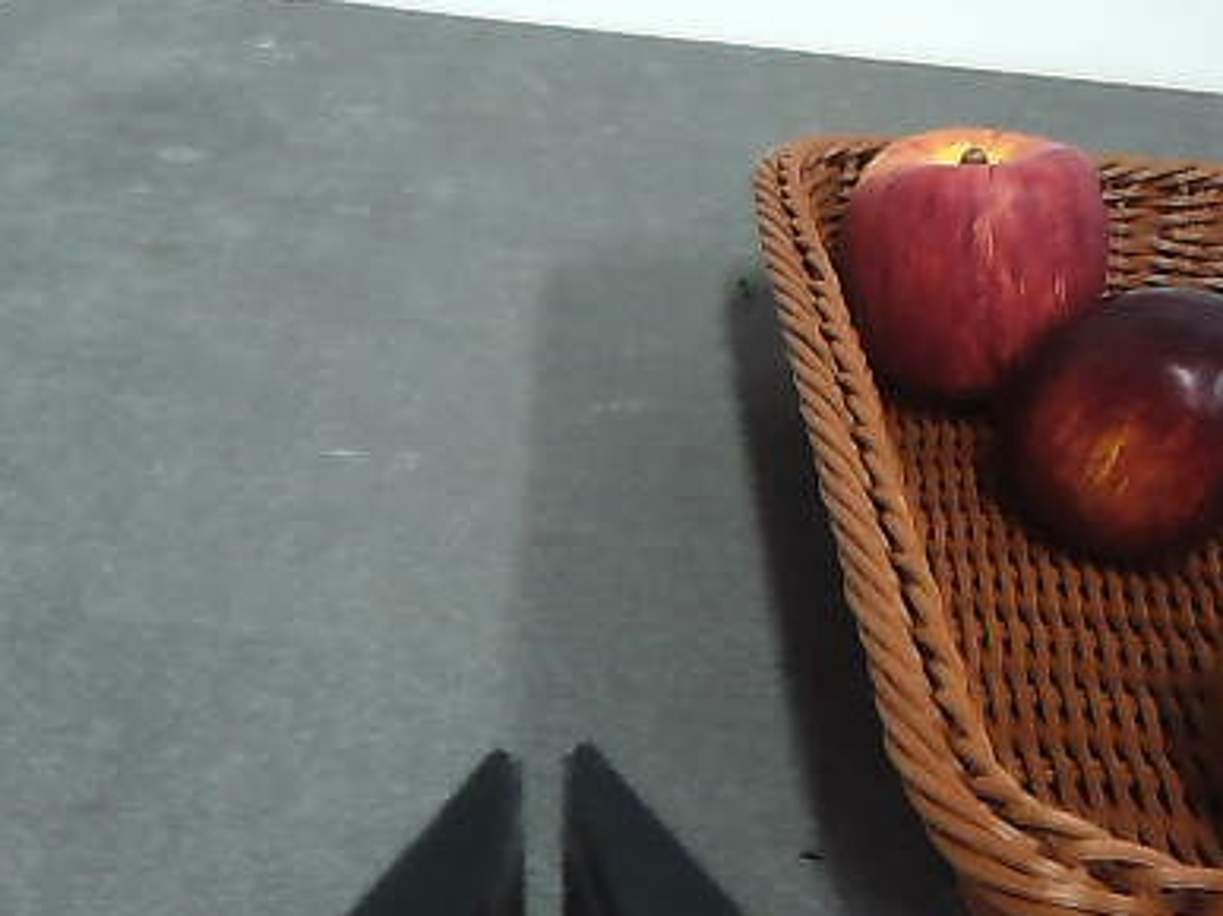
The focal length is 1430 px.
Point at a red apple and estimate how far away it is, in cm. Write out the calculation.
Pixel: (974, 241)
Edges: (973, 127), (973, 396)
Size in pixels = 396 - 127 = 269 px
Real size ~ 7.4 cm
Depth = focal length * real size / size in pixels = 1430 * 7.4 / 269 = 39.3 cm
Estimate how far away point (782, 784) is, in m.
0.288
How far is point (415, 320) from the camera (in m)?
0.441
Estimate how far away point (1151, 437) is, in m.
0.317
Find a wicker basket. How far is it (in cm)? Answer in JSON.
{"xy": [1038, 674], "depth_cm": 31.1}
